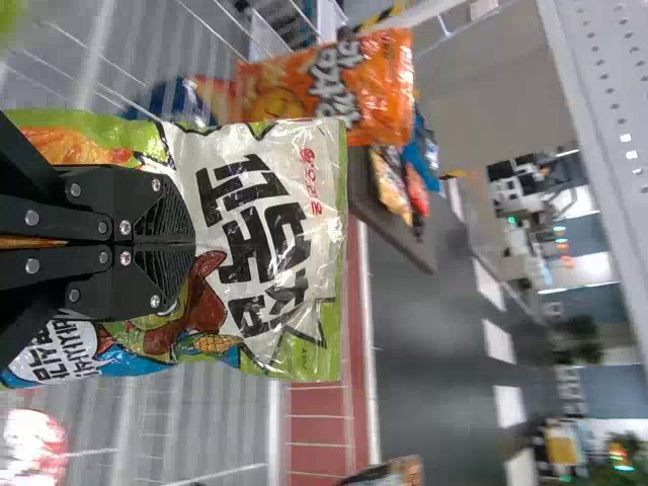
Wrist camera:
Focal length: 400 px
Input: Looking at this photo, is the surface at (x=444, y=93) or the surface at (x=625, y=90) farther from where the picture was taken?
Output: The surface at (x=444, y=93)
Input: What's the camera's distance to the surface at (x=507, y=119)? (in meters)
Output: Around 2.00 meters
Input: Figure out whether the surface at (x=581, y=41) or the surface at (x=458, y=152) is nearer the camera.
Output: The surface at (x=581, y=41)
